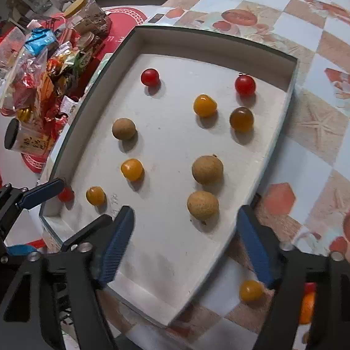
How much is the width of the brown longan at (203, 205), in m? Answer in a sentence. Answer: The real width of the brown longan at (203, 205) is roughly 0.03 m.
